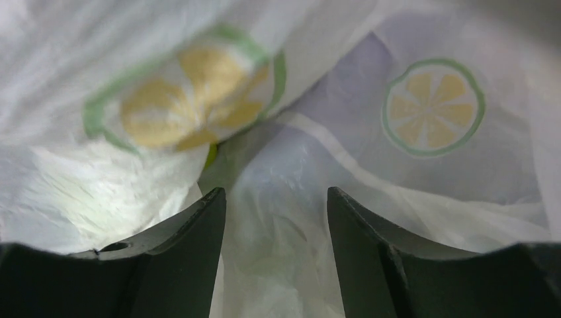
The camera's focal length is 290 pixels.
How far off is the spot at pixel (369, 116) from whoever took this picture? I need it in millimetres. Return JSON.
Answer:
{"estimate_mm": 168}
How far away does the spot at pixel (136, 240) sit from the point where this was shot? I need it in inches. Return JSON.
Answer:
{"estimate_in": 3.2}
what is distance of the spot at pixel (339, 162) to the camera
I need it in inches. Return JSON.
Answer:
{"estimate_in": 6.6}
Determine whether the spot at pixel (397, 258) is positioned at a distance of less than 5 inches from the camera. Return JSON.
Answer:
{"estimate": true}
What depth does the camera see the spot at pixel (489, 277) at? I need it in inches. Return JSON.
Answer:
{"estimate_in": 1.5}
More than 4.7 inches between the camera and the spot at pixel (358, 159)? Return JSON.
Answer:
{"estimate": true}
